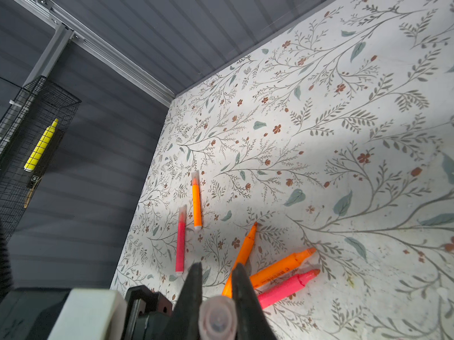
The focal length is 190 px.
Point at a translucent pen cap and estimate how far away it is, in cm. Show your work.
Location: (218, 319)
Edges: (199, 317), (236, 317)
Apparent size = 236 − 199 = 37 px
True size ≈ 1.2 cm
Distance = focal length × true size ÷ apparent size = 190 × 1.2 ÷ 37 = 6.2 cm
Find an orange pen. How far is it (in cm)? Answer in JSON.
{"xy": [244, 253], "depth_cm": 29.2}
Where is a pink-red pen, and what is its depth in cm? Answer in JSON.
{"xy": [180, 256], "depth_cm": 39.4}
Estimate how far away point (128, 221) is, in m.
0.679
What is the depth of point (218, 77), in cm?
57.0
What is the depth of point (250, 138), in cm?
38.5
